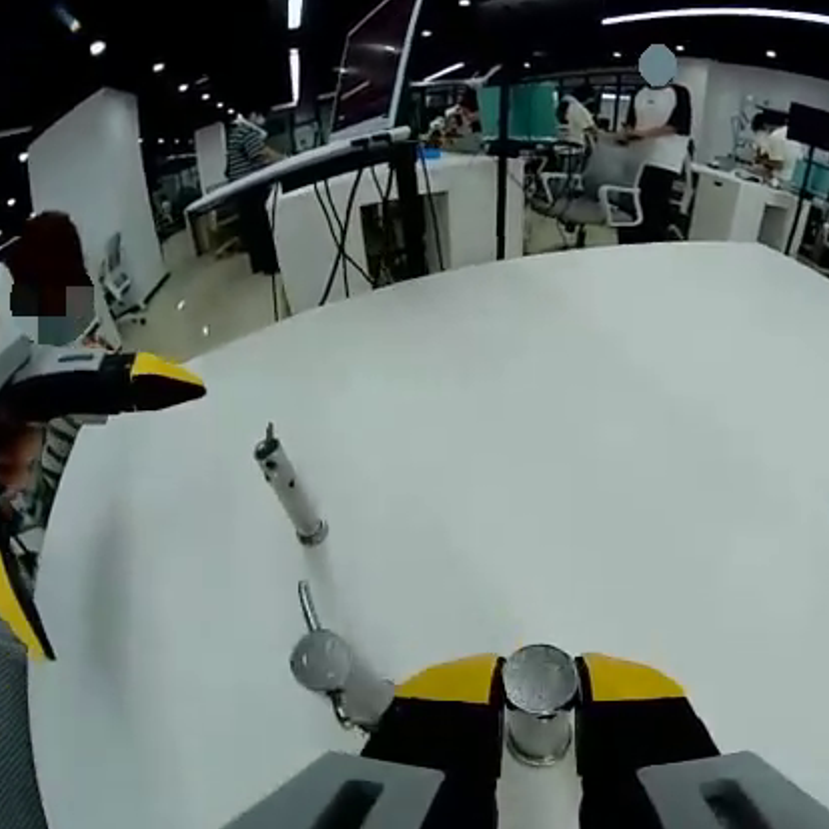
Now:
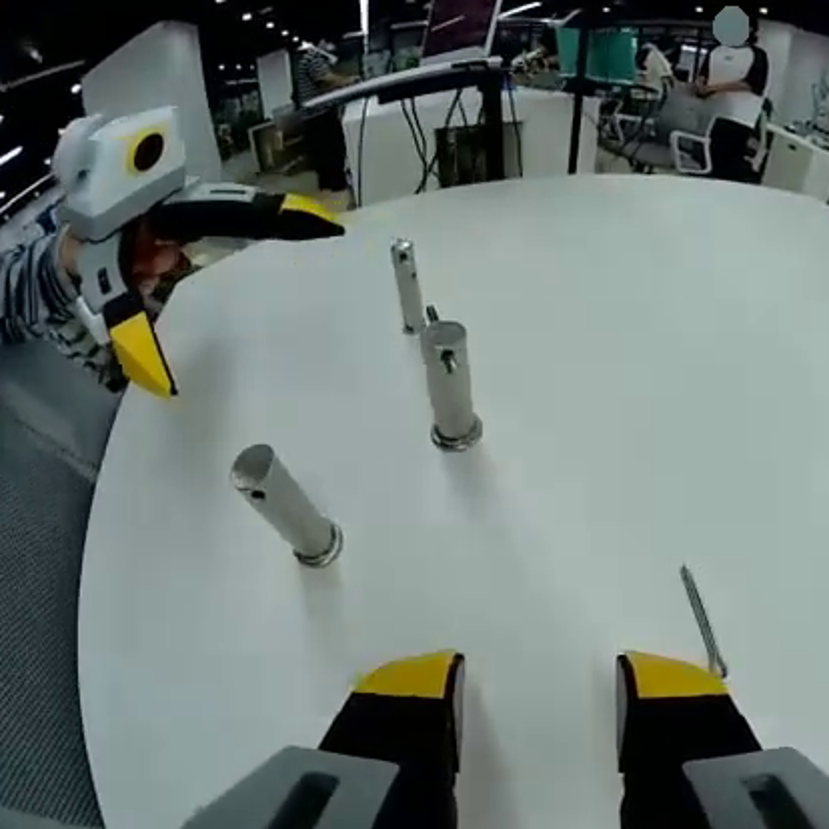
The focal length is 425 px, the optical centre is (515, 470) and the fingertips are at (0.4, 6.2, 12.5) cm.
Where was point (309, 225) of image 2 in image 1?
[166, 388]
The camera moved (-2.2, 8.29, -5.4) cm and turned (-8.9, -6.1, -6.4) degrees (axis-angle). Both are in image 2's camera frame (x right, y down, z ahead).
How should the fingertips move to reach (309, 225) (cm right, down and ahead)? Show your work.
Match in image 1: (166, 388)
Lens distortion: too large to triangulate
Depth ≈ 21.2 cm
Right of the camera ≈ -13.0 cm
Down from the camera ≈ -15.5 cm
From the fingertips = (right, down, depth) - fingertips = (-13.0, -15.5, 21.2) - (0.4, 6.2, 12.5) = (-13.4, -21.7, 8.7) cm
Would the fingertips close on that exact spot? no
